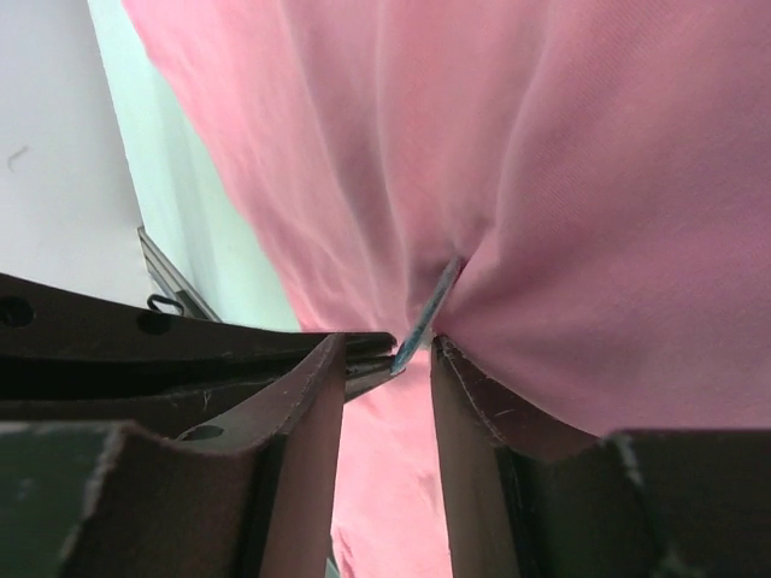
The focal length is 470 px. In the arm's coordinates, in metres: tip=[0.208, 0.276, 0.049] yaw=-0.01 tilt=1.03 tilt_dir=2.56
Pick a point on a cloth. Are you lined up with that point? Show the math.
Cloth: pixel (576, 145)
Where the gripper would land if lowered vertically: (437, 327)
Error right in the picture ≈ 0.040 m
Error up in the picture ≈ 0.062 m
Picture right, in the arm's axes = (cos(yaw), sin(yaw)) = (cos(-0.01), sin(-0.01)) = (1.000, -0.010)
Picture up, in the arm's axes = (-sin(yaw), cos(yaw)) = (0.010, 1.000)
Move = error right · picture right + error up · picture up = 0.040 · (1.000, -0.010) + 0.062 · (0.010, 1.000) = (0.041, 0.062) m
New position = tip + move = (0.208, 0.276) + (0.041, 0.062) = (0.249, 0.338) m
Length of the move = √(0.041² + 0.062²) = 0.074 m
Lined up (within 0.02 m)? 0.074 ≥ 0.02, so no
